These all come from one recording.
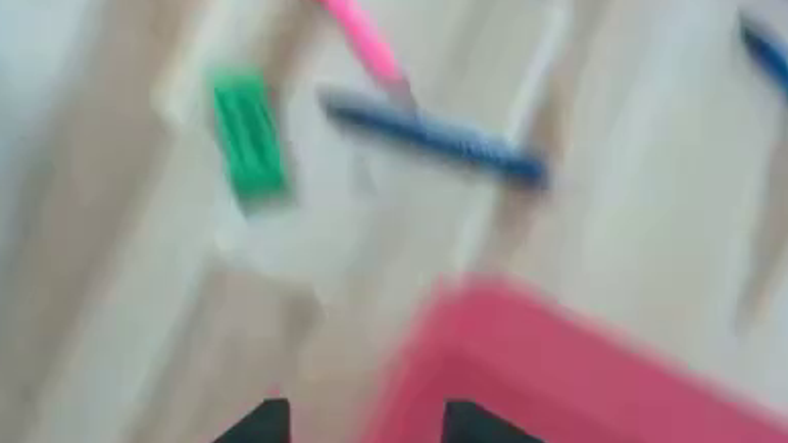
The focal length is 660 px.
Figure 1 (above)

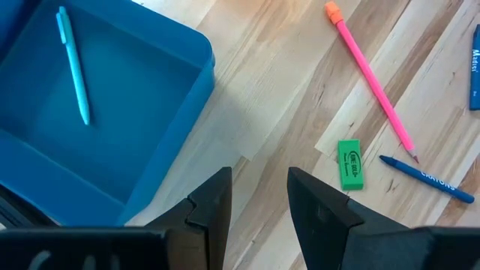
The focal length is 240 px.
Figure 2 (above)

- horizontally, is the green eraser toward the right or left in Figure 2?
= right
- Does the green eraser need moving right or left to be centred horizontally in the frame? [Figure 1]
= right
